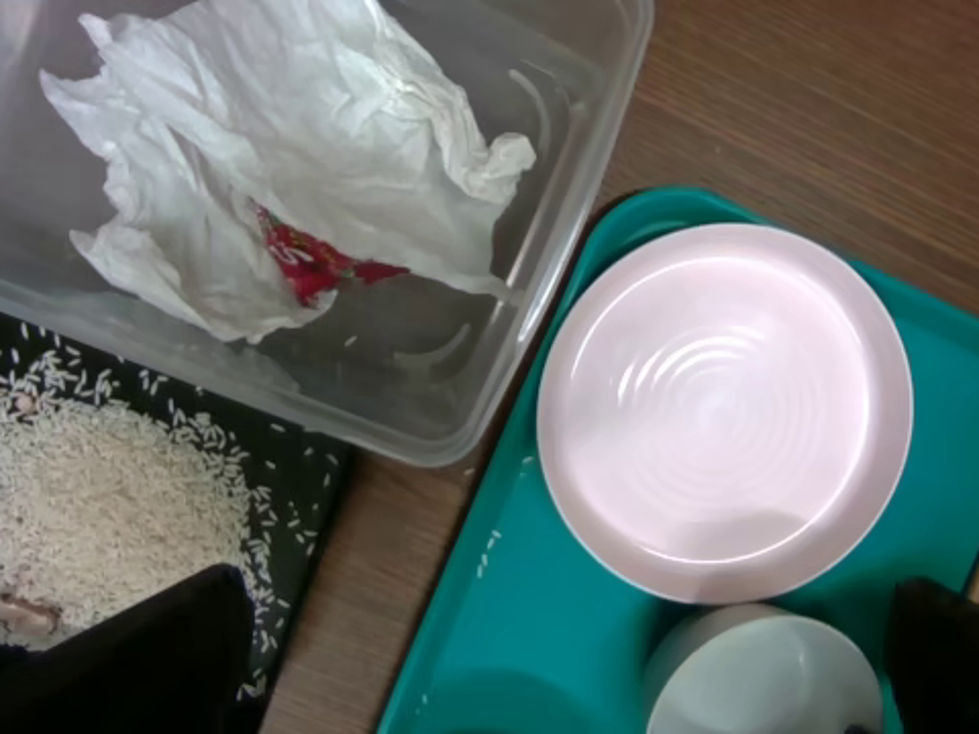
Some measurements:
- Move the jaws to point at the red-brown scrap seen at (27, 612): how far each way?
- 26.0 centimetres left and 17.0 centimetres down
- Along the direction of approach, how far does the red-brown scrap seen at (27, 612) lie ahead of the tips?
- Approximately 15.8 centimetres
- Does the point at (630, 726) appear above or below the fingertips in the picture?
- Below
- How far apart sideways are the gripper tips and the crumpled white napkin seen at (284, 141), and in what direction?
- 11.4 centimetres left
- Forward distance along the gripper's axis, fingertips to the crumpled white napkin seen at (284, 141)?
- Approximately 20.3 centimetres
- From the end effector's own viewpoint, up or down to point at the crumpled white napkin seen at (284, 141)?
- Up
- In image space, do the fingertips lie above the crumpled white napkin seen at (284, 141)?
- No
